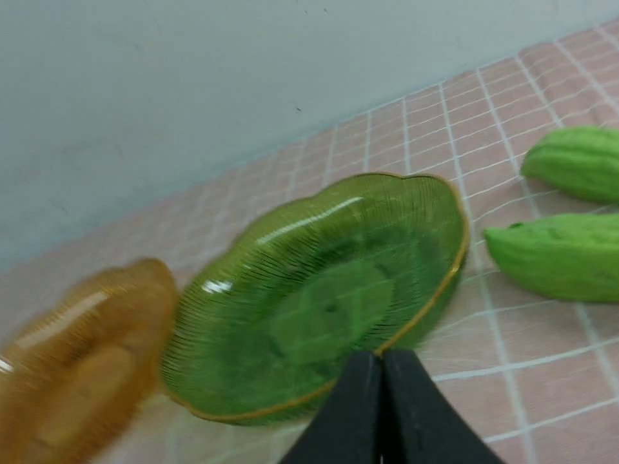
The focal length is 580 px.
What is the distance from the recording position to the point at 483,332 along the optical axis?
346 mm

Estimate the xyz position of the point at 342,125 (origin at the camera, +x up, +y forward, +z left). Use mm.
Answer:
(138, 755, -43)

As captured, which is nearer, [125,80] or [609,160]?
[609,160]

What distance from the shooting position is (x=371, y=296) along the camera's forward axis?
0.398 m

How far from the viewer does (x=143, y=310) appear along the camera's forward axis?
0.415 metres

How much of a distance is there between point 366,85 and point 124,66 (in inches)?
11.79

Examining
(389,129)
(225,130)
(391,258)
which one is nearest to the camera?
(391,258)

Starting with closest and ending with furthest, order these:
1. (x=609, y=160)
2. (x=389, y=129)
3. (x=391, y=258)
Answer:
1. (x=609, y=160)
2. (x=391, y=258)
3. (x=389, y=129)

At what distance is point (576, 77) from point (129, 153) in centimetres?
56.1

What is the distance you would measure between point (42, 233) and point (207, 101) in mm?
311

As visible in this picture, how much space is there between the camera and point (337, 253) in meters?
0.452

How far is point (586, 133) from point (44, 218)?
733 mm

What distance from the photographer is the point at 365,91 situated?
75.2cm

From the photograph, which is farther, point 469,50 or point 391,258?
point 469,50

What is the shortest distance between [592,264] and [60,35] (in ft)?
2.205

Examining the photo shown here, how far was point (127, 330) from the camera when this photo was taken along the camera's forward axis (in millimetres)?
418

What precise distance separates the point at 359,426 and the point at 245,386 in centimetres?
29.3

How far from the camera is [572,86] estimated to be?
1.686 feet

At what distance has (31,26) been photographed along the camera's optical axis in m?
0.725

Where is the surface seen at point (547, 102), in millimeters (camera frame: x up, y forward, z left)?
(118, 522, -217)

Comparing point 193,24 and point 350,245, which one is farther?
point 193,24

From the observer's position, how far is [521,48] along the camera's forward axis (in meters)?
0.680

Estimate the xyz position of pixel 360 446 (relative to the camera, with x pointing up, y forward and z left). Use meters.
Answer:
(-0.029, 0.079, -0.007)
